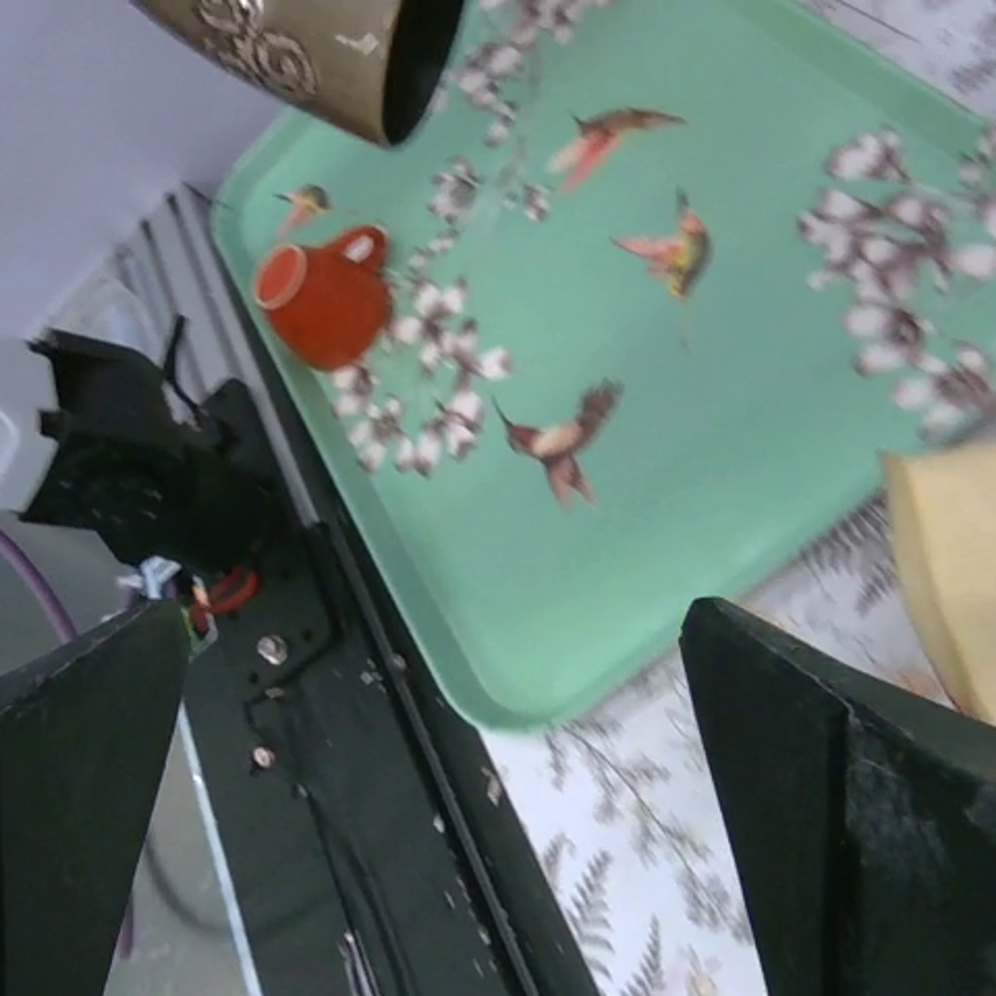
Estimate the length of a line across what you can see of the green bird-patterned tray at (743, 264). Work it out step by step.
Physical span ≈ 31.3 cm
Edge pixels: (338, 486), (900, 69)
Span in the image = sqrt((900 - 338)^2 + (486 - 69)^2) = 700 px
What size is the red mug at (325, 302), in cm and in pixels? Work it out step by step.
Physical span ≈ 7.1 cm
Edge pixels: (269, 317), (390, 286)
Span in the image = sqrt((390 - 269)^2 + (317 - 286)^2) = 125 px
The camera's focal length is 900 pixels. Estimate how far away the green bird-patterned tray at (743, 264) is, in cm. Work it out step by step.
Depth = focal length * physical span / span in the image = 900 * 31.3 / 700 = 40.2 cm
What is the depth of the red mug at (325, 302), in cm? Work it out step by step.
Depth = focal length * physical span / span in the image = 900 * 7.1 / 125 = 51.1 cm
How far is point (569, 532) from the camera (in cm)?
39.6
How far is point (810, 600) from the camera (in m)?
0.336
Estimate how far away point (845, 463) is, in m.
0.340
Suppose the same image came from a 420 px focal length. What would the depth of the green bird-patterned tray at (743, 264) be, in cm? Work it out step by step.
Depth = focal length * physical span / span in the image = 420 * 31.3 / 700 = 18.8 cm
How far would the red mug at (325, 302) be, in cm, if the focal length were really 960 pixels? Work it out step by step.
Depth = focal length * physical span / span in the image = 960 * 7.1 / 125 = 54.5 cm
